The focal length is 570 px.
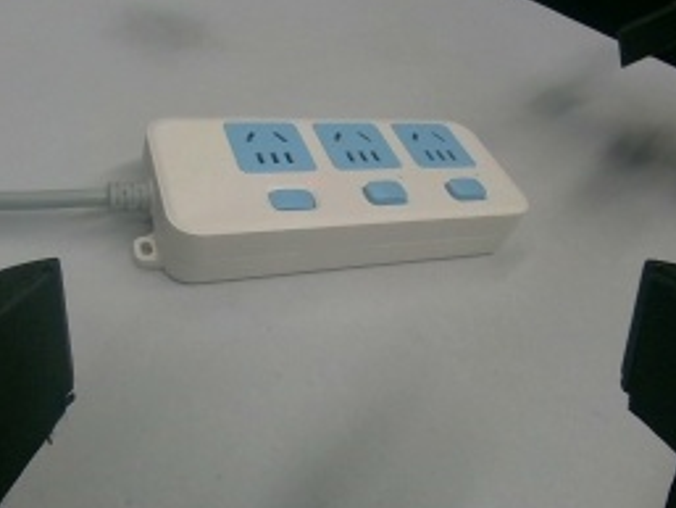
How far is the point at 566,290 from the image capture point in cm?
27.9

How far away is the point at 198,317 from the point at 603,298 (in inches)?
7.58

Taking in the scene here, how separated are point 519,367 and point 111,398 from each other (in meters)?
0.157

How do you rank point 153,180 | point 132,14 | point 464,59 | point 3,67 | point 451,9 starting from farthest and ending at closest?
point 451,9 → point 464,59 → point 132,14 → point 3,67 → point 153,180

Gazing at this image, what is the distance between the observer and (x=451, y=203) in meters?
0.251

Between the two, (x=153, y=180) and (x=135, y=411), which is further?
(x=153, y=180)

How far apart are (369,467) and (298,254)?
0.270 ft

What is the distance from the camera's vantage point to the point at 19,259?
0.204 meters

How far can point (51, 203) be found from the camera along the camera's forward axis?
8.33 inches

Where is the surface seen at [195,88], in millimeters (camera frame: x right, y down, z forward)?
(-80, -93, 312)

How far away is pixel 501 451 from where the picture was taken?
208 millimetres

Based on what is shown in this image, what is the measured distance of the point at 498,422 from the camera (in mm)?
216

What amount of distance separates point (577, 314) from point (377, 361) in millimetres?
107

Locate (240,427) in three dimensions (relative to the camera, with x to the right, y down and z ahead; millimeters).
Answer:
(-32, 57, 185)

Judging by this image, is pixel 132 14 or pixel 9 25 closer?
pixel 9 25

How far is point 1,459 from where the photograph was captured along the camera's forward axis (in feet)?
0.221

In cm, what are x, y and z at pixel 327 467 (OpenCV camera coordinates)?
(-0.4, 6.8, 18.5)

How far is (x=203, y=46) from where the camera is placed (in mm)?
347

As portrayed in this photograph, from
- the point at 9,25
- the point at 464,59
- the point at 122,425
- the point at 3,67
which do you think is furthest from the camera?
the point at 464,59

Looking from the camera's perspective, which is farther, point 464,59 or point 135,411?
point 464,59

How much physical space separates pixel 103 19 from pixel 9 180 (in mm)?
156

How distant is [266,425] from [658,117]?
0.411m

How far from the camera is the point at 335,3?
442 mm
